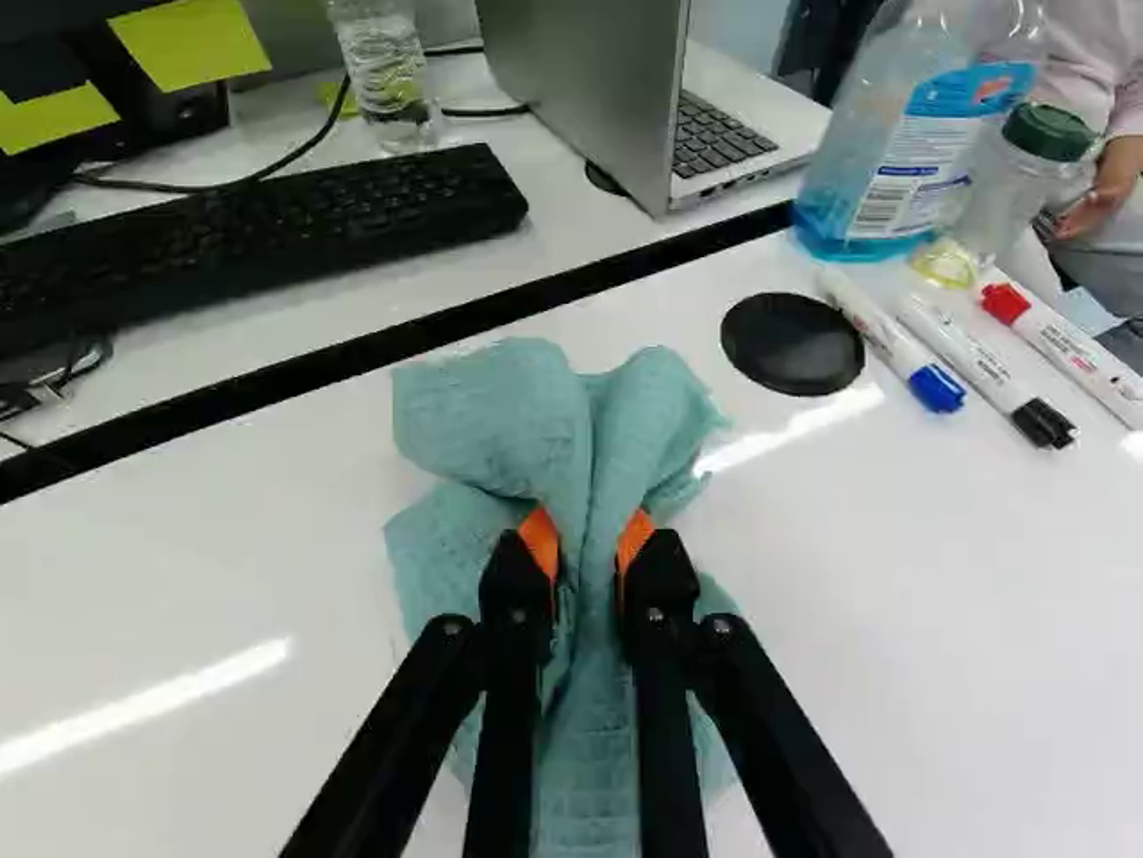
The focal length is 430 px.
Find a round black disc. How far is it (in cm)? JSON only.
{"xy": [793, 342], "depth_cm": 27.2}
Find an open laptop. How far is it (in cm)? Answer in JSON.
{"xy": [590, 90], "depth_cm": 31.7}
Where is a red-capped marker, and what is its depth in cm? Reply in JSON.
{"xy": [1065, 342], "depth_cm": 25.6}
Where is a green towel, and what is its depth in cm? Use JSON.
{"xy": [483, 419], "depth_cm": 17.9}
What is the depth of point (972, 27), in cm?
20.6
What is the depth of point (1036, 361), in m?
0.265
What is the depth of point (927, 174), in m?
0.257
